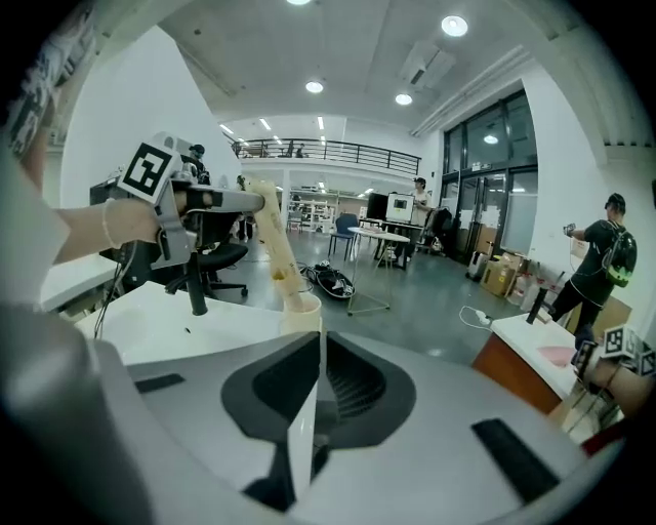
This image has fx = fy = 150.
Estimate the distance from the camera to point (317,221). No need to be exact. Answer: 621 centimetres
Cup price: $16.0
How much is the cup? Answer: $16.0
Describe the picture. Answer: A wide fisheye view from a gripper shows a large indoor workspace with tables, a computer monitor, and people wearing or holding devices with square black-and-white markers.
Which is nearer to the camera, would you say: point (423,162) or the point located at (273,246)? Answer: the point located at (273,246)
How much more distant than the point located at (193,289) is point (368,171)? No need to be exact. Answer: 493 centimetres
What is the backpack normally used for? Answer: It is used for carrying belongings on your back.
What is the distance between the camera and point (262,129)? No need to be exact. Answer: 545 centimetres
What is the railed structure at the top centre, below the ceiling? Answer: A balcony railing
